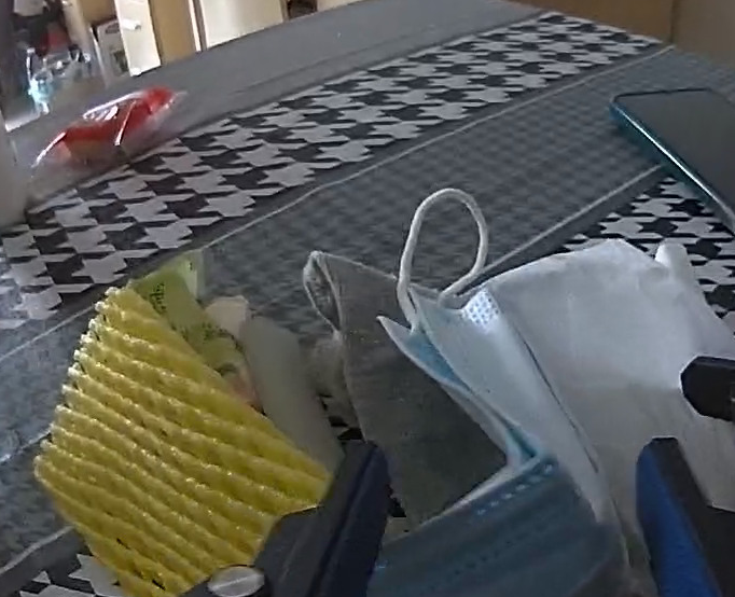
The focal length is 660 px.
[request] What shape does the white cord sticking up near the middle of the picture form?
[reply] It forms a rounded loop.
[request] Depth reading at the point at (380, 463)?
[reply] 0.114m
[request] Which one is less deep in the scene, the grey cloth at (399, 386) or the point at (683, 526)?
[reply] the point at (683, 526)
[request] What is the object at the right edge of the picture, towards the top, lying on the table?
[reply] It is a smartphone.
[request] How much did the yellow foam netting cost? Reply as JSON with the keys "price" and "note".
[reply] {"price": null, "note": "The price can't be told from the photo."}
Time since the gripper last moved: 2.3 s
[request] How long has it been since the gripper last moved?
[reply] 2.3 seconds
